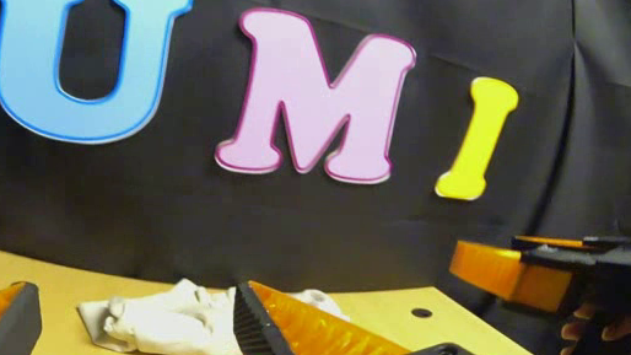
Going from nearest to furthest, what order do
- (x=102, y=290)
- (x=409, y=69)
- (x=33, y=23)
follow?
1. (x=33, y=23)
2. (x=102, y=290)
3. (x=409, y=69)

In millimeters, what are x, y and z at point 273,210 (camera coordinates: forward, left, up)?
(744, 78, -70)

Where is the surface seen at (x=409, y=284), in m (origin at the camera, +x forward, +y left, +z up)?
(0.954, -0.259, -0.301)

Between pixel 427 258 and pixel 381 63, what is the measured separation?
53.4cm

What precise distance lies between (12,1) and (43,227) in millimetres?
480

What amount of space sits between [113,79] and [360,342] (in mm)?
585

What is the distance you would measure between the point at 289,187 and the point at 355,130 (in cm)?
17.0

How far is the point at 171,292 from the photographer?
68.4 cm

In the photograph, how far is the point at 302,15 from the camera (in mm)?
647

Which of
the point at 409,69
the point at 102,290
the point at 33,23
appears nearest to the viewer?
the point at 33,23

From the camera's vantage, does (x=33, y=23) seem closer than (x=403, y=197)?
Yes

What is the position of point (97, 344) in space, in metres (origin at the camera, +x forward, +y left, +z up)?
(0.475, 0.284, -0.298)

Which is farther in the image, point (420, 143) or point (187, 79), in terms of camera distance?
point (420, 143)

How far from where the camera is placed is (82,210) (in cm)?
61.4

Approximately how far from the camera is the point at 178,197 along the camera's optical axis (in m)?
0.67

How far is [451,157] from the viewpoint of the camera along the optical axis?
87.6cm

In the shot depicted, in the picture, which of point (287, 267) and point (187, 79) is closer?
point (187, 79)

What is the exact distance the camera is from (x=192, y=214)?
68.8 cm

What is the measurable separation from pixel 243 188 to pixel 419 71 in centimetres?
44.3

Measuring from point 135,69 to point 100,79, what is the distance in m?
0.06

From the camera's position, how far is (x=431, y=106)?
81.2 cm

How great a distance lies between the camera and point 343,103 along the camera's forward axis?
0.71 metres

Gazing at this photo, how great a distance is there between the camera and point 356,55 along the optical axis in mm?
702
